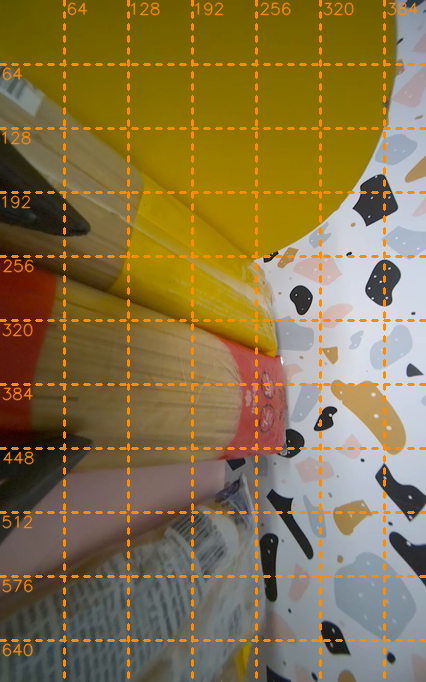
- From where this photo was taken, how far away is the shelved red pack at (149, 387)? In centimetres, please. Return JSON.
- {"result_cm": 11}
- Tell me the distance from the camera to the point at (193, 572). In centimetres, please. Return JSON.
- {"result_cm": 11}
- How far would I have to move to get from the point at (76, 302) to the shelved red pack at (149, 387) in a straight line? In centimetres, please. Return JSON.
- {"result_cm": 5}
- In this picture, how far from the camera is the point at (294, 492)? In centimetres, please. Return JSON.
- {"result_cm": 26}
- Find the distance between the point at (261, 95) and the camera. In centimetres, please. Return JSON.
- {"result_cm": 10}
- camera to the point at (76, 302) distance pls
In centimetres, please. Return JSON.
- {"result_cm": 10}
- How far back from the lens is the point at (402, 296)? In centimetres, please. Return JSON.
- {"result_cm": 24}
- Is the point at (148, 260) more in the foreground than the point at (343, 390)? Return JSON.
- {"result": true}
